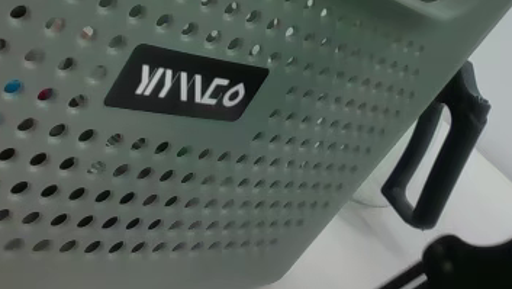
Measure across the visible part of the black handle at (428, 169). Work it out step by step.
Physical size ≈ 9.6 cm
Edges: (402, 217), (475, 83)
Size in the image = sqrt((475 - 402)^2 + (217 - 83)^2) = 153 px
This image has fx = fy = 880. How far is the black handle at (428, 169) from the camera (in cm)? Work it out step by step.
Depth = focal length * physical size / size in the image = 880 * 9.6 / 153 = 55.2 cm
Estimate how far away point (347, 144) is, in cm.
35.3
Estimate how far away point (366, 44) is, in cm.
31.1
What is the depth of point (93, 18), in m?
0.225
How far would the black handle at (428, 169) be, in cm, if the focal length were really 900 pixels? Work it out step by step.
Depth = focal length * physical size / size in the image = 900 * 9.6 / 153 = 56.5 cm
